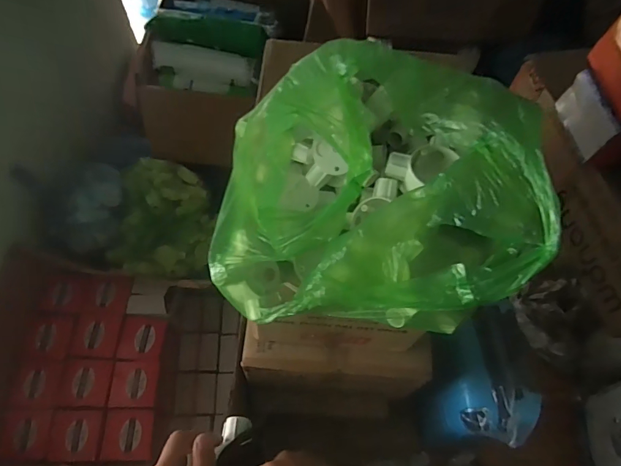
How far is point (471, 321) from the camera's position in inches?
37.16

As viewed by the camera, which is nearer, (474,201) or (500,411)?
(474,201)

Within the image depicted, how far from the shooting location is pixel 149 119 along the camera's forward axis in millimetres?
1250

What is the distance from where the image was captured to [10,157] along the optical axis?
1051 mm

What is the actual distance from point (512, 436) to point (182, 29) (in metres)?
1.29

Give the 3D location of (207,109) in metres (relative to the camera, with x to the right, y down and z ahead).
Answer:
(-0.303, -0.348, 1.241)

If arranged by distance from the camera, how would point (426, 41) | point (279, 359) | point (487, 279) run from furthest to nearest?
1. point (426, 41)
2. point (279, 359)
3. point (487, 279)

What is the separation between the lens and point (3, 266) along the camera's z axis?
3.425 ft

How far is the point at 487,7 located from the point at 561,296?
1.07 meters

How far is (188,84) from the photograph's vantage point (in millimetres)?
1224

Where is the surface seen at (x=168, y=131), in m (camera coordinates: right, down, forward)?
(-0.429, -0.294, 1.263)

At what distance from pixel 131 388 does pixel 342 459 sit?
0.73m

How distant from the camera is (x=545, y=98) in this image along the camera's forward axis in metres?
1.40

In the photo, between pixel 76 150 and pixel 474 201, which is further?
pixel 76 150

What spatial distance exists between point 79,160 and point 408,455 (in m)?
1.38

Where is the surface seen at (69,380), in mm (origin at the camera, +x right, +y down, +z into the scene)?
(-633, 390, 1011)

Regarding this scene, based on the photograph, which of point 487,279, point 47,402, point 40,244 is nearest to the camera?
point 487,279

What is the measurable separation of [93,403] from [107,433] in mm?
86

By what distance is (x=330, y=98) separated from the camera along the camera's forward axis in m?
0.40

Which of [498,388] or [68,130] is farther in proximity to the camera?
[68,130]

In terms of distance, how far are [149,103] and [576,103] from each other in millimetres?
1211

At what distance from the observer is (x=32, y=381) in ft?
3.27

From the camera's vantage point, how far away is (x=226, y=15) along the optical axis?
1.22m
